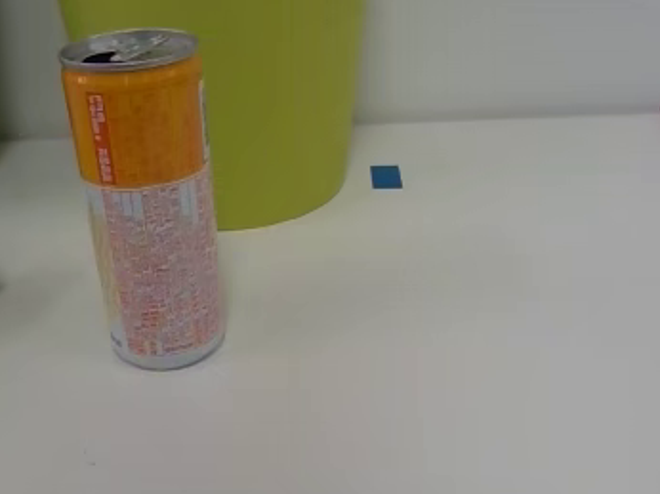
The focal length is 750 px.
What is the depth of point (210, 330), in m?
0.33
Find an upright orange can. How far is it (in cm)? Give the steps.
Location: (151, 201)
Edges: (127, 31), (160, 369)
Span in pixels = √((160 − 127)² + (369 − 31)²) = 340 px
Physical span ≈ 13.8 cm
Distance = focal length × physical span / span in pixels = 750 × 13.8 / 340 = 30.4 cm
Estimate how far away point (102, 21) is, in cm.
38.0
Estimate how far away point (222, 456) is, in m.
0.29
